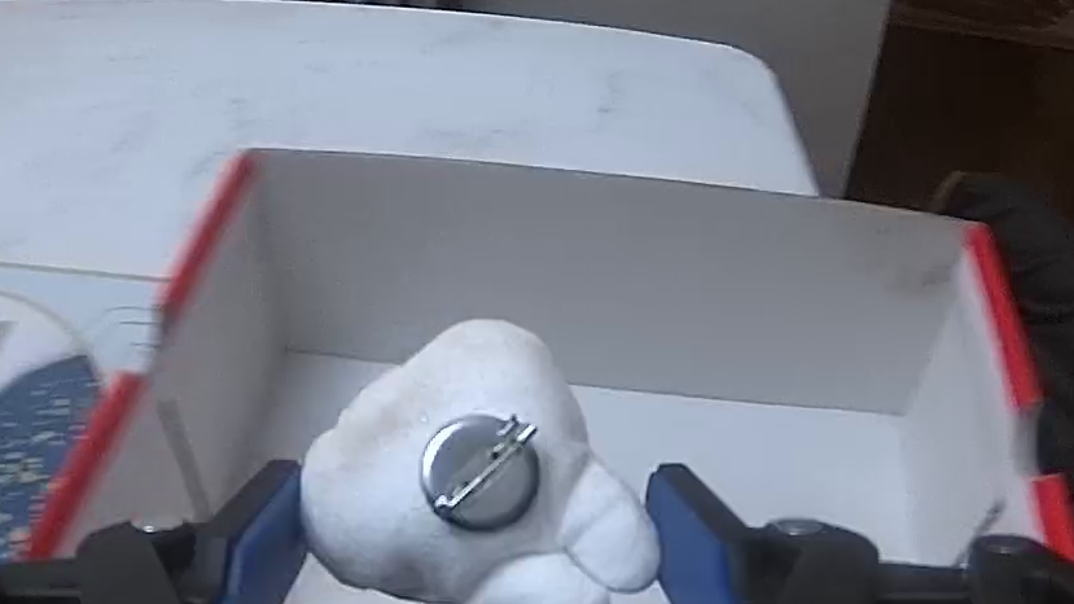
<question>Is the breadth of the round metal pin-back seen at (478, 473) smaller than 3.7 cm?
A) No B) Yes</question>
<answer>B) Yes</answer>
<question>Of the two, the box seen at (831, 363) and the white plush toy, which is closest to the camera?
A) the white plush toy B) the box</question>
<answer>A) the white plush toy</answer>
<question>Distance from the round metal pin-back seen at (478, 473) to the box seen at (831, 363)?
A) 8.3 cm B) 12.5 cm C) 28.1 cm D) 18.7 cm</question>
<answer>C) 28.1 cm</answer>
